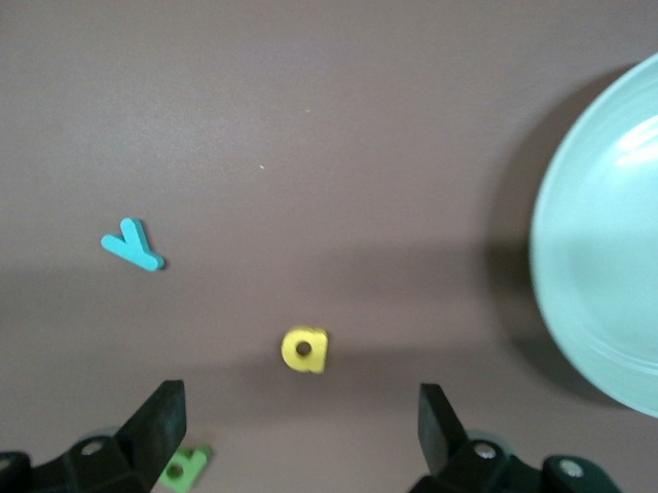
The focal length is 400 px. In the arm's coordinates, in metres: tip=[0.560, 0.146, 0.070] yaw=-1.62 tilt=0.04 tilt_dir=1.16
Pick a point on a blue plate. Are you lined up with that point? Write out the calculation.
Blue plate: pixel (594, 221)
Spot straight below the gripper: (316, 339)
Error right in the picture: about 0.155 m
Error up in the picture: about 0.067 m
Picture right, in the arm's axes = (cos(yaw), sin(yaw)) = (cos(-1.62), sin(-1.62)) = (-0.049, -0.999)
Picture up, in the arm's axes = (-sin(yaw), cos(yaw)) = (0.999, -0.049)
Move = error right * picture right + error up * picture up = 0.155 * (-0.049, -0.999) + 0.067 * (0.999, -0.049) = (0.059, -0.158) m
Target = tip + move = (0.560, 0.146) + (0.059, -0.158) = (0.619, -0.012) m
Length of the move = sqrt(0.059^2 + (-0.158)^2) = 0.169 m
Lined up (within 0.02 m)? 0.169 >= 0.02, so no
